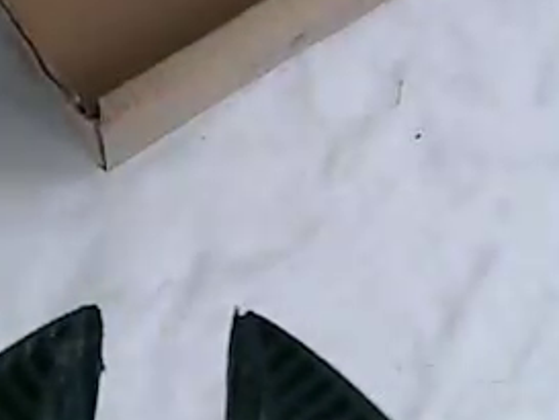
**So how far away from us is the point at x=220, y=314 in this picture?
A: 36.0 cm
B: 22.3 cm
C: 58.1 cm**
B

**Tell me how far into the scene the point at x=54, y=175 sits, measured from the camera.
A: 22.2 cm
B: 15.8 cm**
A

**does the point at x=455, y=355 exceed 15 cm in distance from the camera
A: No
B: Yes**
B

**What's the camera depth reading for the point at x=111, y=195?
A: 22.4 cm
B: 78.9 cm
C: 42.0 cm
D: 11.9 cm**
A

**How much distance separates the camera from the point at x=332, y=201?
A: 23.3 cm
B: 47.4 cm
C: 96.2 cm**
A

**I want to know how far the point at x=25, y=179 is from the camera.
A: 22.0 cm
B: 48.3 cm**
A

